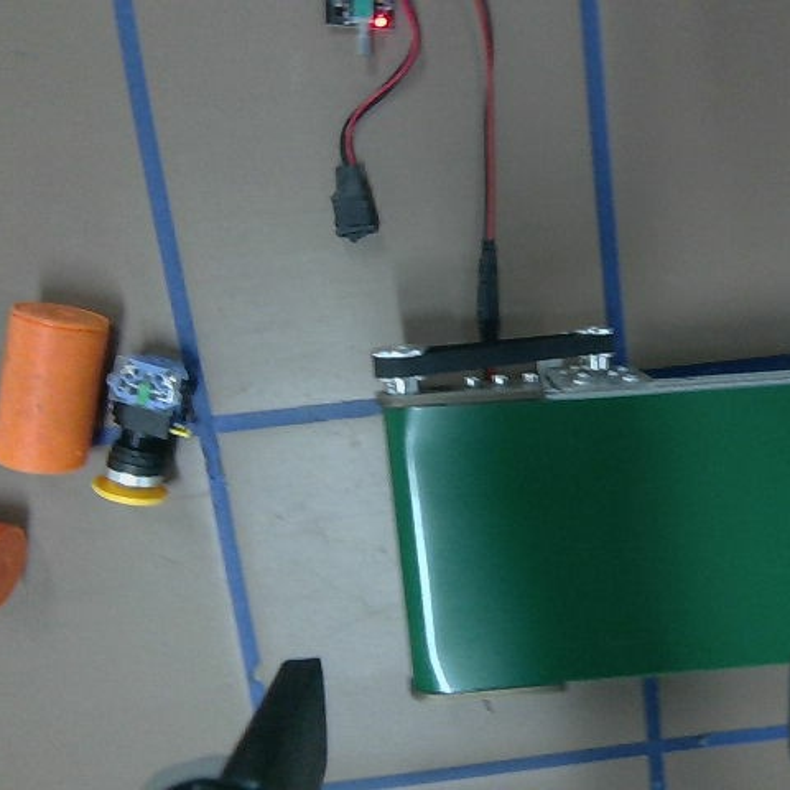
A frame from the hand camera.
Query: I need to point straight at the plain orange cylinder at x=56, y=341. How much left/right, how much up/down? Answer in a sentence.
Result: Jog 23.3 cm left and 6.0 cm up.
Query: From where this photo was taken, how far away is the plain orange cylinder at x=56, y=341? Tell me briefly.
Result: Somewhere near 38.3 cm.
